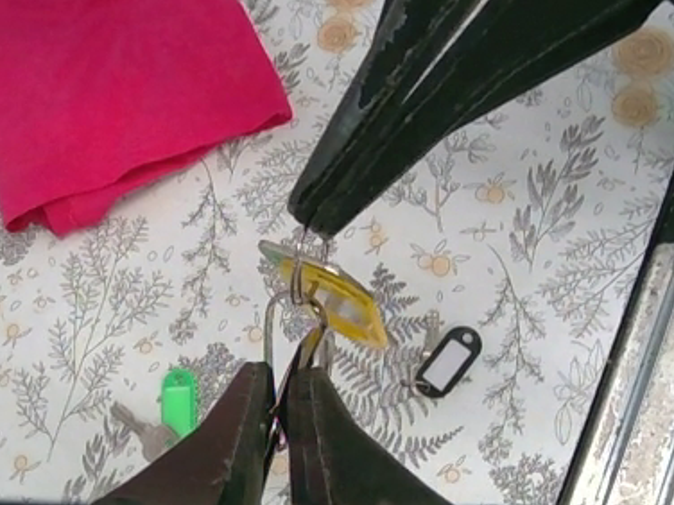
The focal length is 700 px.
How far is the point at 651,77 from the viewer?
461 millimetres

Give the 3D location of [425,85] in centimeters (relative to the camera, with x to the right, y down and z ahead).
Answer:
(1.3, -2.4, 10.4)

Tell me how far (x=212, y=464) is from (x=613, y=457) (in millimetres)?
355

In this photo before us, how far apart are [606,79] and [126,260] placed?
334 mm

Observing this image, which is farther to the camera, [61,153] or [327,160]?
[61,153]

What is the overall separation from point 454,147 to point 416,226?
59mm

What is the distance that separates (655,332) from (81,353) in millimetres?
349

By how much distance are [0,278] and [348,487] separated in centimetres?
44.9

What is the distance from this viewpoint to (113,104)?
1.555ft

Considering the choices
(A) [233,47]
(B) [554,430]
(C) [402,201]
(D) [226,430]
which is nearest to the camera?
(D) [226,430]

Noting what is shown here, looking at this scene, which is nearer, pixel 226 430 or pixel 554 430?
pixel 226 430

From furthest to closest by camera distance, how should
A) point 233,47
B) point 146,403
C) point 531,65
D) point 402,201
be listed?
point 233,47 → point 402,201 → point 146,403 → point 531,65

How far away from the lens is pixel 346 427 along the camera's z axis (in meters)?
0.102

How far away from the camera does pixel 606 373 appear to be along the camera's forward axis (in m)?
0.403

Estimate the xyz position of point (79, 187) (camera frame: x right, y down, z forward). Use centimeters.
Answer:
(-17.1, -4.3, 45.5)

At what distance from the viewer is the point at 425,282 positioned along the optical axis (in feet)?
1.414

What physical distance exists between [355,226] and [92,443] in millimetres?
214

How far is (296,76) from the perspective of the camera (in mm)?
491

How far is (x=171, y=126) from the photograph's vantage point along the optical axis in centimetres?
46.6

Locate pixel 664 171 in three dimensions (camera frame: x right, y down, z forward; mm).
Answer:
(198, -49, 439)

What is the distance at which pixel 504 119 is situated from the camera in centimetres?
46.2

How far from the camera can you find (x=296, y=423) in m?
0.105
